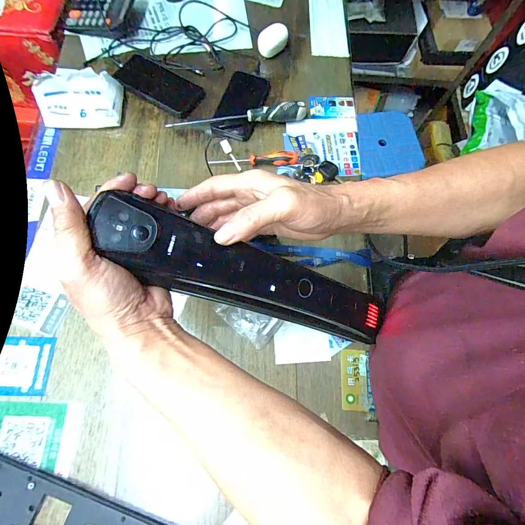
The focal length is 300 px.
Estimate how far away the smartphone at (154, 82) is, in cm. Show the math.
Edge pixels: (121, 66), (197, 106)
Physical size parallel to the image plane ≈ 16.4 cm
Size in the image = √((197 - 121)² + (106 - 66)²) = 86 px
Depth = focal length × physical size / size in the image = 300 × 16.4 / 86 = 57.2 cm
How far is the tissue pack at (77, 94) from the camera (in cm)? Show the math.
Edge pixels: (31, 91), (124, 91)
Physical size parallel to the image plane ≈ 16.6 cm
Size in the image = 124 - 31 = 93 px
Depth = focal length × physical size / size in the image = 300 × 16.6 / 93 = 53.5 cm
